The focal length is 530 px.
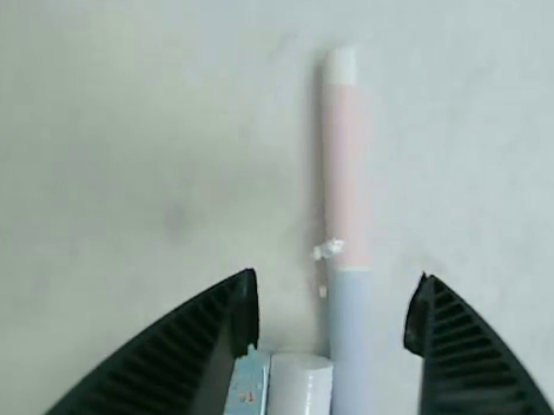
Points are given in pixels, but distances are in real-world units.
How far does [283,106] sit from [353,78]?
0.081 feet

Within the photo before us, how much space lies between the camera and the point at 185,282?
175 mm

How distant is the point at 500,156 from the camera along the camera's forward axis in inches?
6.99

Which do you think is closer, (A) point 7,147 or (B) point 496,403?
(B) point 496,403

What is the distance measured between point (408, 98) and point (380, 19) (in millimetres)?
28

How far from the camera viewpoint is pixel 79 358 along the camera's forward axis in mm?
174

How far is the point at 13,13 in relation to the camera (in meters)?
0.17

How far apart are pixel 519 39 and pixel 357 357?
119 millimetres

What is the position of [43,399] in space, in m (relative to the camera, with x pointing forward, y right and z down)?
(0.174, -0.075, 0.062)

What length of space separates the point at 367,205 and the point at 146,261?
0.07m

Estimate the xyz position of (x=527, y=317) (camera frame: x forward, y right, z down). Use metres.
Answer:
(0.178, 0.084, 0.037)

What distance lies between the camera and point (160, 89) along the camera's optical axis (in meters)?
0.17

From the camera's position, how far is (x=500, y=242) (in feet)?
0.58

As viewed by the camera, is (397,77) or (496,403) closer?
(496,403)

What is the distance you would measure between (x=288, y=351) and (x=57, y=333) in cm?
7.5

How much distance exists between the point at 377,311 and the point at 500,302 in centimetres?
4.1

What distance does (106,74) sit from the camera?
175 millimetres

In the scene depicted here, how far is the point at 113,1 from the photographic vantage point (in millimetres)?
175

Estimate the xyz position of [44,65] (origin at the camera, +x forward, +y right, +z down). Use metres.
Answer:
(0.174, -0.076, -0.046)

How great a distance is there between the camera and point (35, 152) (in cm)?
17.4
